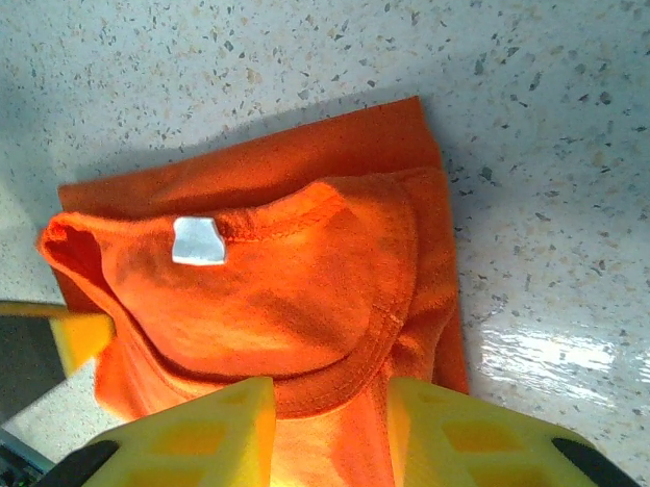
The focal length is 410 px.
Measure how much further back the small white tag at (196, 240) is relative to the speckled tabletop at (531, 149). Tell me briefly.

Approximately 3.8 centimeters.

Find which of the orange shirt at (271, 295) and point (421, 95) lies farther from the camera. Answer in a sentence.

The orange shirt at (271, 295) is farther.

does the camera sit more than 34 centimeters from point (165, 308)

no

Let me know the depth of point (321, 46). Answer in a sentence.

Point (321, 46) sits about 14.3 centimeters away.

